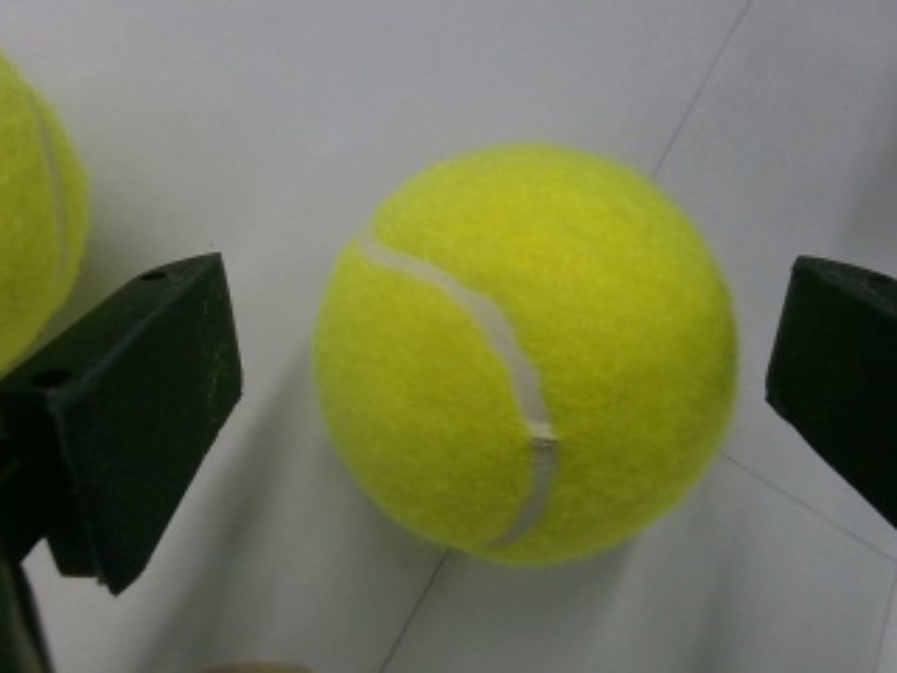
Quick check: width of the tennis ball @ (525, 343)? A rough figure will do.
roughly 6 centimeters

